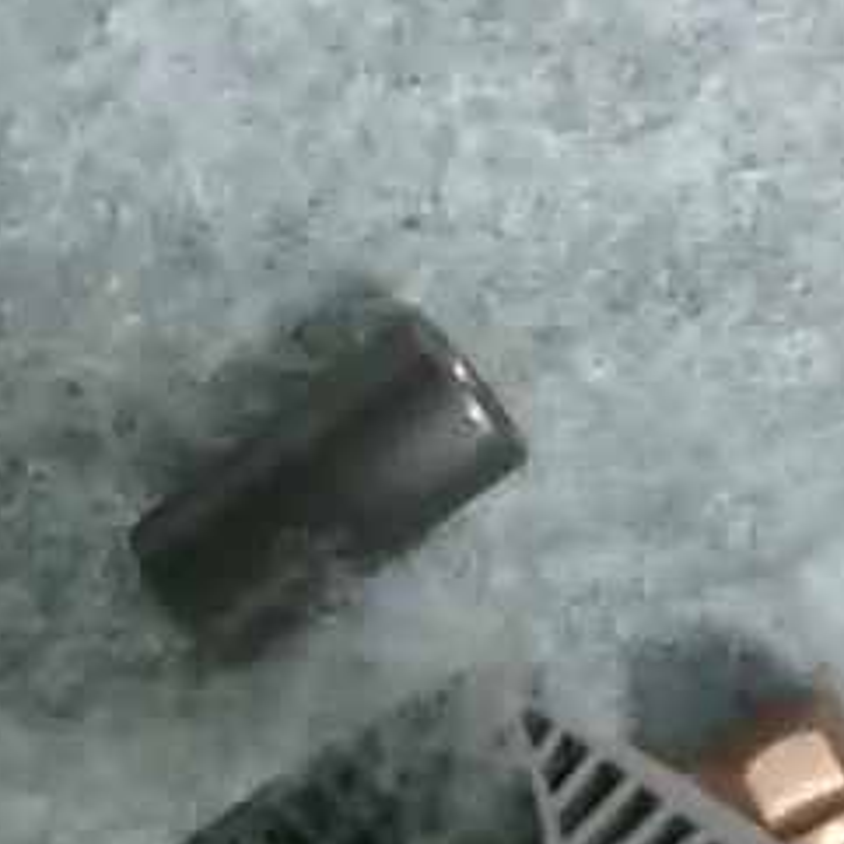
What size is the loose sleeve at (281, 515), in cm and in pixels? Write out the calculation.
Actual size ~ 3.5 cm
Edge pixels: (164, 604), (475, 371)
Size in the image = sqrt((475 - 164)**2 + (604 - 371)**2) = 389 px
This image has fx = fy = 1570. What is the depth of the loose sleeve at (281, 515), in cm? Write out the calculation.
Depth = focal length * actual size / size in the image = 1570 * 3.5 / 389 = 14.1 cm
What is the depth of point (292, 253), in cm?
15.3
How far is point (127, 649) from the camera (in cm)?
15.5
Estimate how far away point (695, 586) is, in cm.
15.0
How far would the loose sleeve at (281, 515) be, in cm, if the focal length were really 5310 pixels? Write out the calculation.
Depth = focal length * actual size / size in the image = 5310 * 3.5 / 389 = 47.8 cm
